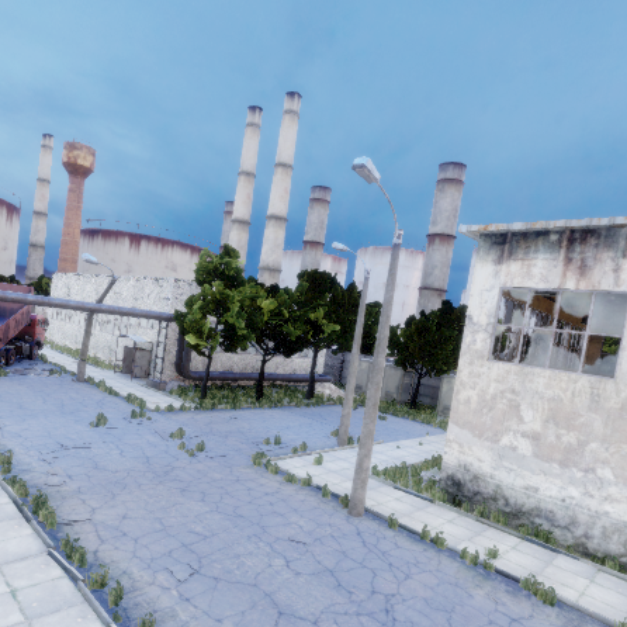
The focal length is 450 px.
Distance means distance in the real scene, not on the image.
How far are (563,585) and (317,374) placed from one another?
33336mm

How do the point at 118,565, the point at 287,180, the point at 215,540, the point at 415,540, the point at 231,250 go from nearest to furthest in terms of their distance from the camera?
the point at 118,565 → the point at 215,540 → the point at 415,540 → the point at 231,250 → the point at 287,180

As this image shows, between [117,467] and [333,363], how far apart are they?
3426cm

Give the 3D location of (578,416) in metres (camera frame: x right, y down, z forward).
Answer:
(8.13, 3.27, 14.19)

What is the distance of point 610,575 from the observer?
1243 cm

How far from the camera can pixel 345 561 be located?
10.8m

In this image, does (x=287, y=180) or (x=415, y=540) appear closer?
(x=415, y=540)

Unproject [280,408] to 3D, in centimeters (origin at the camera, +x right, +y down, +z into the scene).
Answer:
(-233, 660, 3018)

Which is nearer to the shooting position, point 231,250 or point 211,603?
point 211,603

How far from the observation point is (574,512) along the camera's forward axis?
13.8m

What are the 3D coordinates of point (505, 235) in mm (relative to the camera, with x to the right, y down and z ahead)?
(6617, -2606, 16494)

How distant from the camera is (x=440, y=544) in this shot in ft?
40.8

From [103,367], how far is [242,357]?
11.7 m

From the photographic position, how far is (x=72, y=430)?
1798 centimetres

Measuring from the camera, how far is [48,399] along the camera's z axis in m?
22.7

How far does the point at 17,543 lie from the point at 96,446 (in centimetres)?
760

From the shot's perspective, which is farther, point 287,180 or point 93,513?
point 287,180

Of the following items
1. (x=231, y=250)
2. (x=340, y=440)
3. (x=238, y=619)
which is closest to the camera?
(x=238, y=619)

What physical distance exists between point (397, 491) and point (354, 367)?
7058mm

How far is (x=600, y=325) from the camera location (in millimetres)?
27625

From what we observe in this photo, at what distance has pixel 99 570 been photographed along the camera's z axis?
8.71 meters

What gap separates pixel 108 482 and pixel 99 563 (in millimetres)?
4646

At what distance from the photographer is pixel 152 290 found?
114 feet
